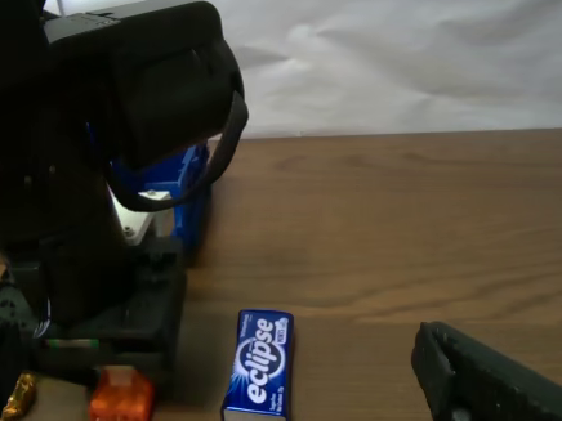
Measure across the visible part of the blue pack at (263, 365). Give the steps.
Real size: about 3.6 cm
Opposite edges: (233, 364), (291, 367)
Size in pixels = sqrt((291 - 233)^2 + (367 - 364)^2) = 58 px
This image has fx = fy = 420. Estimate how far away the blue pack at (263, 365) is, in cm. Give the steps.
Depth = focal length * real size / size in pixels = 420 * 3.6 / 58 = 26.1 cm
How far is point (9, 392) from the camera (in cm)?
8.6
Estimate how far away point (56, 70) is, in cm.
15.3
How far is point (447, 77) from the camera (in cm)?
54.6
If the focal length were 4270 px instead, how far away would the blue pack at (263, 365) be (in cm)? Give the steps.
Depth = focal length * real size / size in pixels = 4270 * 3.6 / 58 = 265.0 cm
